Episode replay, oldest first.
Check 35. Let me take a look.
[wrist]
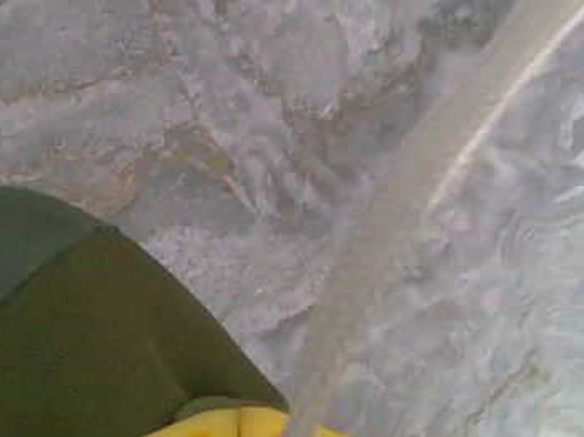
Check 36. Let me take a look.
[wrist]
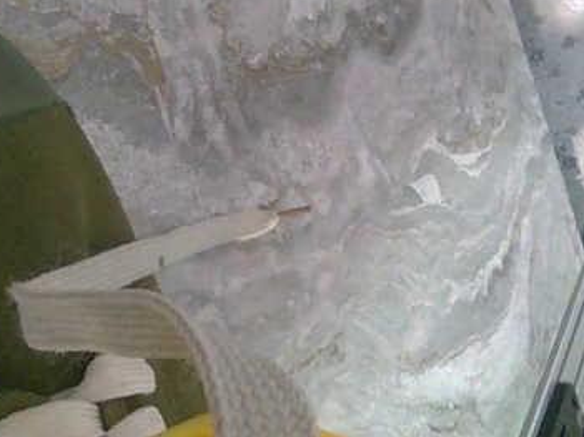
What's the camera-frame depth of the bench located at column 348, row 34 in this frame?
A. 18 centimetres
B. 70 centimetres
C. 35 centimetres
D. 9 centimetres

C

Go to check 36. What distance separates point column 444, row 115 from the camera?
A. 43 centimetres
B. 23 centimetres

A

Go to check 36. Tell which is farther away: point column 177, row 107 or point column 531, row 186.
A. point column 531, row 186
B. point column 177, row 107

A

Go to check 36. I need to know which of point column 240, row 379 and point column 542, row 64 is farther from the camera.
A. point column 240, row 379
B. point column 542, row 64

B

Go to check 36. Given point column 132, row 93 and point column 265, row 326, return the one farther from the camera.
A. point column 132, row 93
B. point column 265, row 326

B

